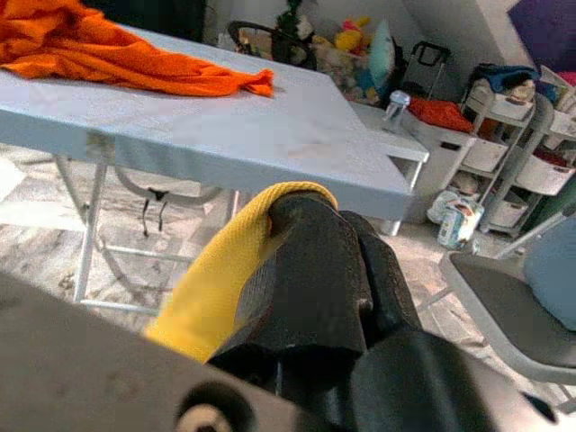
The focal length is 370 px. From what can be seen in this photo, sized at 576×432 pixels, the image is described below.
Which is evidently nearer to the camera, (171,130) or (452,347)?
(452,347)

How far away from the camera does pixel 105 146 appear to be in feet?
1.350

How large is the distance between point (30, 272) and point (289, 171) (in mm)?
1210

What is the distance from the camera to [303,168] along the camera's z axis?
1.447ft

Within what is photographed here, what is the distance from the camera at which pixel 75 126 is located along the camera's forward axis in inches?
15.73

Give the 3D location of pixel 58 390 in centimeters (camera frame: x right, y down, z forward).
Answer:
(-2.9, 2.3, 4.5)

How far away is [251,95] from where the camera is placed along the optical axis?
0.691m

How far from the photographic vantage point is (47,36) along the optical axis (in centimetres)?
49.7

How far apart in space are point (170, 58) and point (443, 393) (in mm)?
628

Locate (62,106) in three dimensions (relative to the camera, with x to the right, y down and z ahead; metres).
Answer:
(-0.268, -0.125, 0.429)

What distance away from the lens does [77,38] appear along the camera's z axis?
1.726 feet

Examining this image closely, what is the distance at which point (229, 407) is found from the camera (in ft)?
0.169

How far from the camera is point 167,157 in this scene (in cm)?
42.2

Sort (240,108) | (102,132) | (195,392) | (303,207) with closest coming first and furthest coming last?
(195,392)
(303,207)
(102,132)
(240,108)

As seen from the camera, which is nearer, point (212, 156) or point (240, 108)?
point (212, 156)

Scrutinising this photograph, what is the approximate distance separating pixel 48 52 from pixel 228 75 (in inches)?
11.17

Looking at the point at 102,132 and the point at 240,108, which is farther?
the point at 240,108

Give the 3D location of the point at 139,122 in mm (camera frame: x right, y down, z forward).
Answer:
(-182, -109, 444)

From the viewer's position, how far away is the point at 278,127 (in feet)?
1.846

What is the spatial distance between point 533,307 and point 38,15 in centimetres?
112.9

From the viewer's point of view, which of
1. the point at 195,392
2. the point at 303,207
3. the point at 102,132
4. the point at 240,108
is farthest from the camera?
the point at 240,108

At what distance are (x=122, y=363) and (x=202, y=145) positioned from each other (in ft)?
1.332

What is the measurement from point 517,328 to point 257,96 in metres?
0.800
